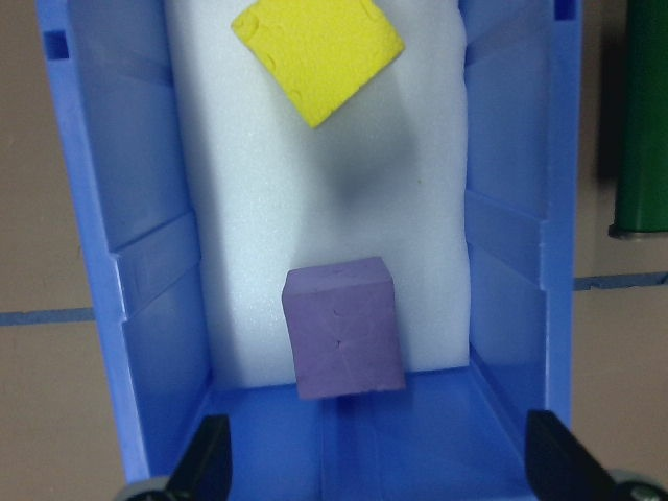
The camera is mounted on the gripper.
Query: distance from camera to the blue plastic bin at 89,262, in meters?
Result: Depth: 0.20 m.
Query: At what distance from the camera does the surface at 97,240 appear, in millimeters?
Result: It's roughly 195 mm from the lens.
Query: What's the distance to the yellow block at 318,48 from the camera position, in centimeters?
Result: Roughly 22 cm.
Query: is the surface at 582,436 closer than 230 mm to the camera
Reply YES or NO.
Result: NO
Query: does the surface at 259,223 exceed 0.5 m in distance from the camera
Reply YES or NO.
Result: NO
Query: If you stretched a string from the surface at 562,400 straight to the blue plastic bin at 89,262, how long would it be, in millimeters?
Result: It's about 209 mm.
